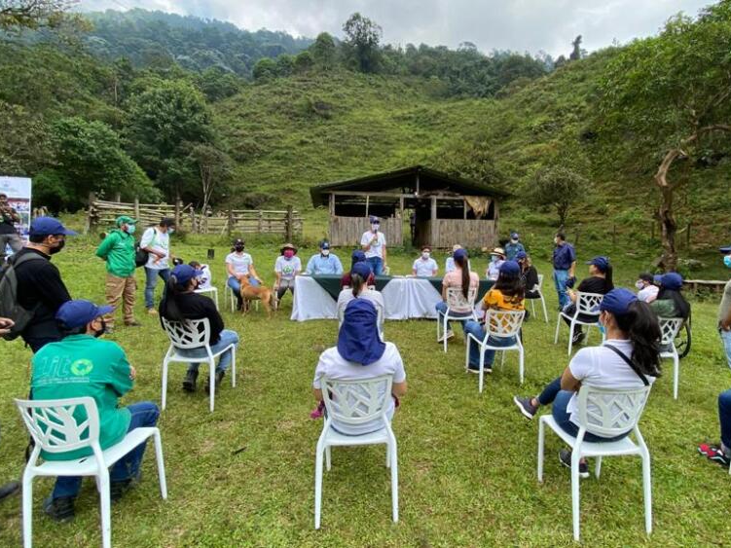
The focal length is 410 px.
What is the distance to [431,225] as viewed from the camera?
17.5 metres

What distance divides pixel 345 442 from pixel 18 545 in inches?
72.3

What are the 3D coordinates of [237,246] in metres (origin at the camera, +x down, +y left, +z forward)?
(-0.49, 2.27, 7.66)

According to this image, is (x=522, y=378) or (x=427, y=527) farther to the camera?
(x=522, y=378)

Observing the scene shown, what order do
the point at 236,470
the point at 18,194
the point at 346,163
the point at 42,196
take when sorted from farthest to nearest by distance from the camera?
the point at 346,163
the point at 42,196
the point at 18,194
the point at 236,470

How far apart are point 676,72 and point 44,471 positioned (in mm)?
15529

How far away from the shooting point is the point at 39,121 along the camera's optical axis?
2136 centimetres

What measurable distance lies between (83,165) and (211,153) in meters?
10.8

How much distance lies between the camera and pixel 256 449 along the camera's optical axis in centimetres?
336

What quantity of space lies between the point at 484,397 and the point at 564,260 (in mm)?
3933

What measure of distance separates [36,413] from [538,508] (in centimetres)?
289

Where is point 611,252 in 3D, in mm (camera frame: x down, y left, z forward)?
(-977, -11244, 17651)

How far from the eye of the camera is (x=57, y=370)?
2343mm

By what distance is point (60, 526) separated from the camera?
2.57 m

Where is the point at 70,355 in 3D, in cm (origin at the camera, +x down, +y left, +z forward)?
(44, 157, 237)

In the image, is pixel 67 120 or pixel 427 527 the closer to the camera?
pixel 427 527

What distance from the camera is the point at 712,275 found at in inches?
521

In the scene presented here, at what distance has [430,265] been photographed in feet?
26.3

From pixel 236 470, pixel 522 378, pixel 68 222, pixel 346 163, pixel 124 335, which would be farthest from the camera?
pixel 346 163

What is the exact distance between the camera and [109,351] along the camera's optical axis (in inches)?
98.4

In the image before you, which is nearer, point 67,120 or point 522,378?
point 522,378

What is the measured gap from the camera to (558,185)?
60.5ft

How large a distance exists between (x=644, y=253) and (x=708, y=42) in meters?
9.01
